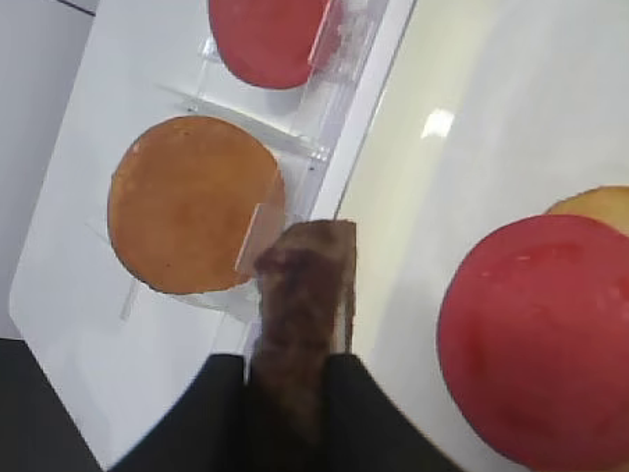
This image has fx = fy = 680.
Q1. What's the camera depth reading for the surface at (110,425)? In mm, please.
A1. 495

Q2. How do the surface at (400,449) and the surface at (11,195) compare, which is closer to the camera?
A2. surface at (400,449)

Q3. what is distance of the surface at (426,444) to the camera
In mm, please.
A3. 86

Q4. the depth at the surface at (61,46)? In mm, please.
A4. 776

